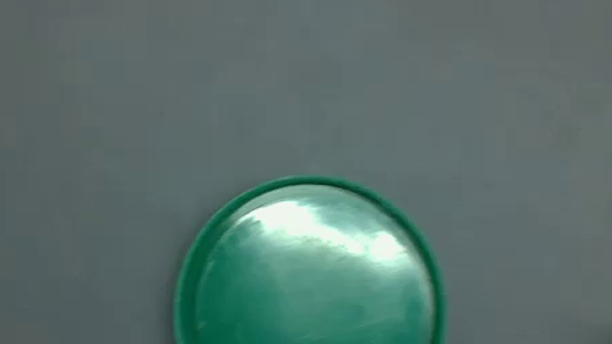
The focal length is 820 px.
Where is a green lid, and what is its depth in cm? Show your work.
Position in the image: (309, 267)
Edge pixels: (174, 313), (440, 287)
Size in pixels = √((440 - 174)² + (313 - 287)²) = 267 px
Physical size ≈ 8.8 cm
Depth = focal length · physical size / size in pixels = 820 · 8.8 / 267 = 27.0 cm
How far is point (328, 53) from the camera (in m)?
0.285
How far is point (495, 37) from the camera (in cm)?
28.9
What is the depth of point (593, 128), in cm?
28.7
